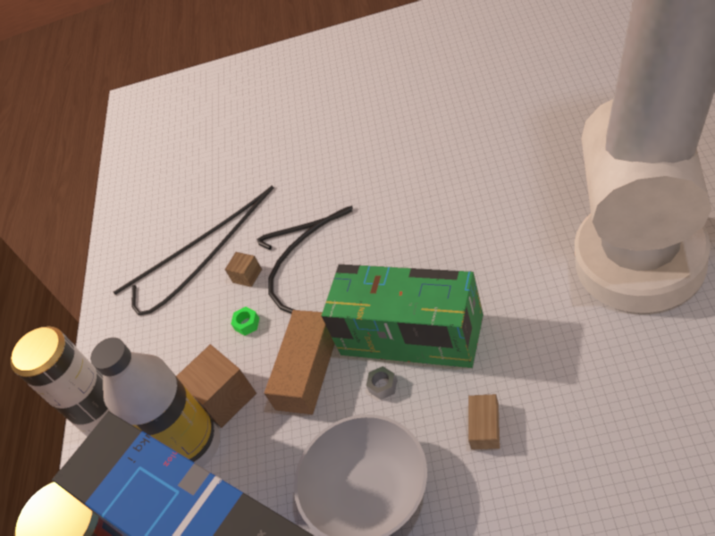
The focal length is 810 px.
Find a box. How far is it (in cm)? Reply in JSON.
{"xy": [405, 314], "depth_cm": 73.6}
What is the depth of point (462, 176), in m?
0.924
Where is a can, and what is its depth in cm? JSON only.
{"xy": [61, 376], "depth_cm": 74.1}
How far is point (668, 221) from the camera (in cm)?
66.9
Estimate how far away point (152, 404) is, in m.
0.687
